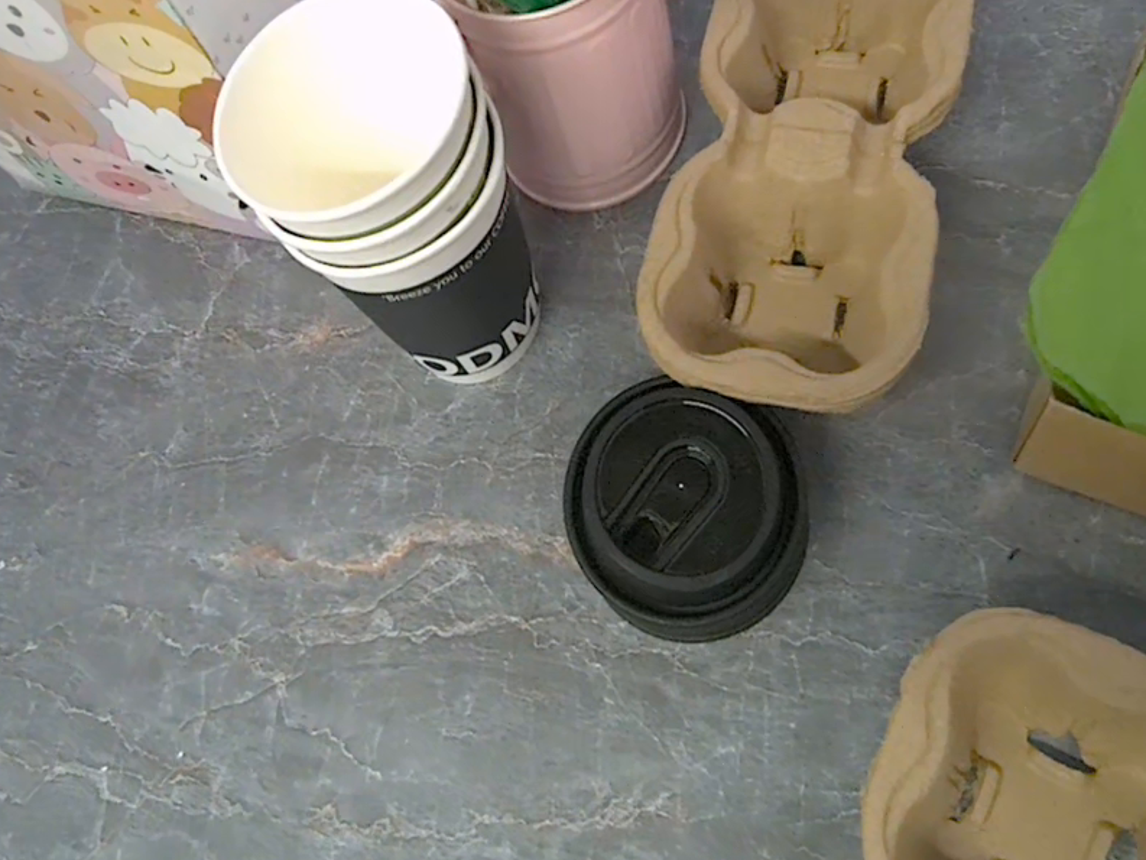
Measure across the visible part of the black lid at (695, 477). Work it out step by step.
True size ~ 8.4 cm
Opposite edges: (649, 631), (720, 395)
Size in the image = sqrt((720 - 649)**2 + (631 - 395)**2) = 246 px
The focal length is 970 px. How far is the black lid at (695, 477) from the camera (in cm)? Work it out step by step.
Depth = focal length * true size / size in the image = 970 * 8.4 / 246 = 33.1 cm
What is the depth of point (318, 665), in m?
0.40
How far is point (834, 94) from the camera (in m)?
0.44
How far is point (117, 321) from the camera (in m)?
0.49
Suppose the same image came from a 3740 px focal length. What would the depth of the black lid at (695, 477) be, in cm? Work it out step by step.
Depth = focal length * true size / size in the image = 3740 * 8.4 / 246 = 127.7 cm
